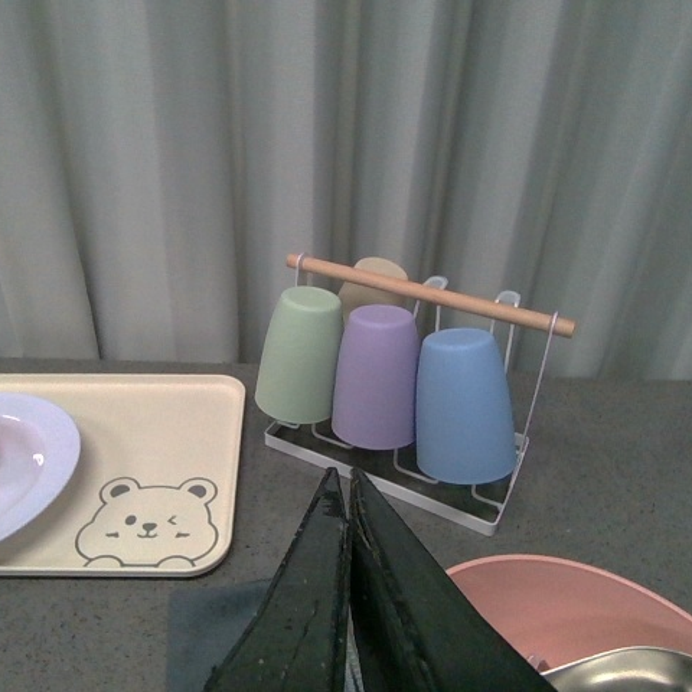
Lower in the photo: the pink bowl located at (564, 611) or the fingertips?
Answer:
the pink bowl located at (564, 611)
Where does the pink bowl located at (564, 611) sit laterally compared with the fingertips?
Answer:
right: 15.9 cm
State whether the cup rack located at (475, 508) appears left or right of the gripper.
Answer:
right
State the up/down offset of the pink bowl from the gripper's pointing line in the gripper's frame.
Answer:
down: 23.3 cm
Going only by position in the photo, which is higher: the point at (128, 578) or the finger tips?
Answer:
the finger tips
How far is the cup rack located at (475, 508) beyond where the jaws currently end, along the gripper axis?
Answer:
28.3 cm
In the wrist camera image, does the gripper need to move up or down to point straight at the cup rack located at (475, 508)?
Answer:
down
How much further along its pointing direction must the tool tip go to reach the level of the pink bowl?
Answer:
14.1 cm
